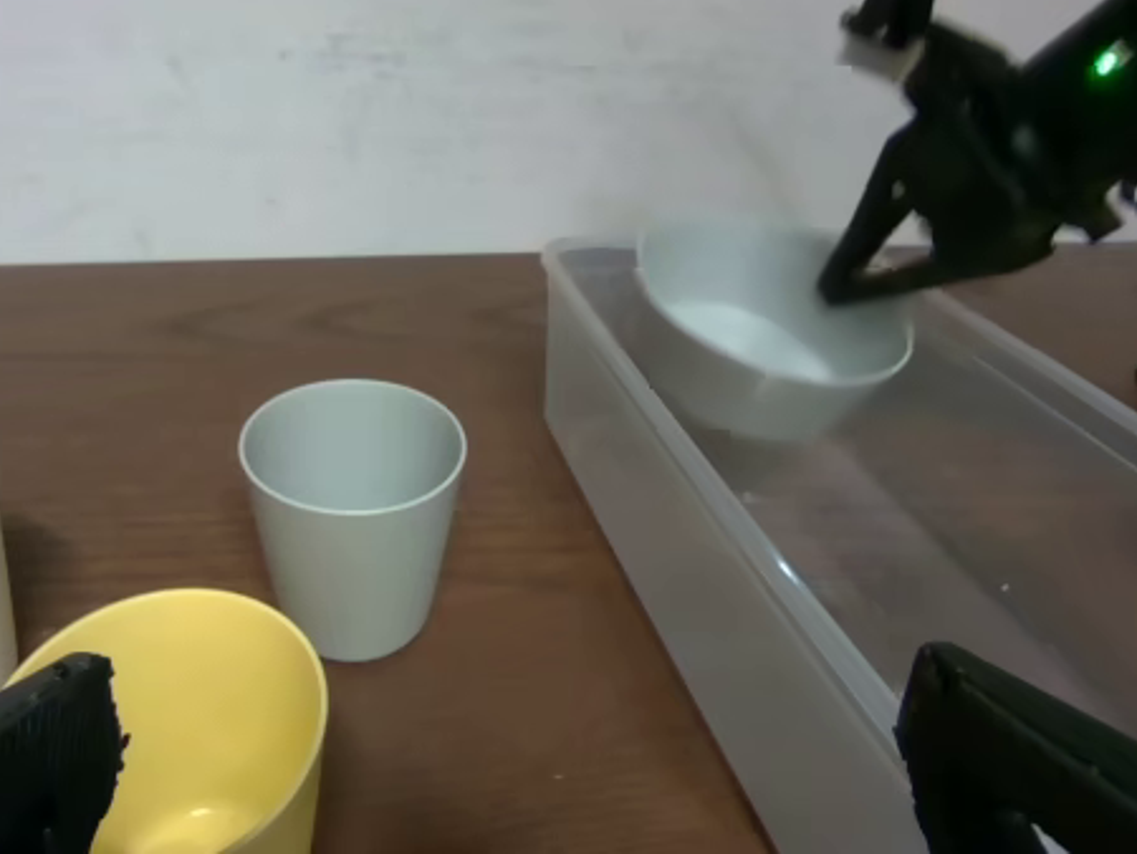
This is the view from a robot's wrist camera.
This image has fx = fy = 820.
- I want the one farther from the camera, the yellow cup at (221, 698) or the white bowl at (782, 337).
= white bowl
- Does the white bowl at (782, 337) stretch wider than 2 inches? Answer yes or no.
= Yes
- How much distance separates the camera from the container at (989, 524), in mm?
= 363
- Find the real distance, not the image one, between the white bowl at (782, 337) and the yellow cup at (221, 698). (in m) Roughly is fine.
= 0.31
